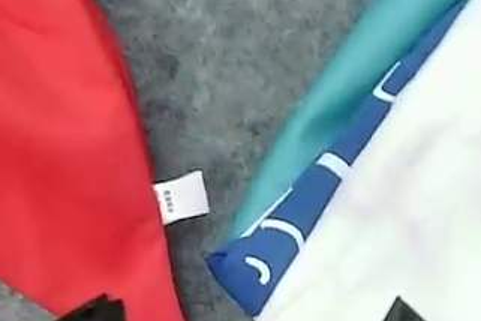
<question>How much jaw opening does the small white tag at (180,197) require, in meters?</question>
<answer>about 0.016 m</answer>
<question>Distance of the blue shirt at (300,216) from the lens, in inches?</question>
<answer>about 8.0 in</answer>
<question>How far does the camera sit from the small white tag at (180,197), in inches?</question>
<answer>about 8.7 in</answer>
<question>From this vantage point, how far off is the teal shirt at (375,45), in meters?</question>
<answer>about 0.204 m</answer>
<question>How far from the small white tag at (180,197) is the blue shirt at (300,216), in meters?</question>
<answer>about 0.041 m</answer>
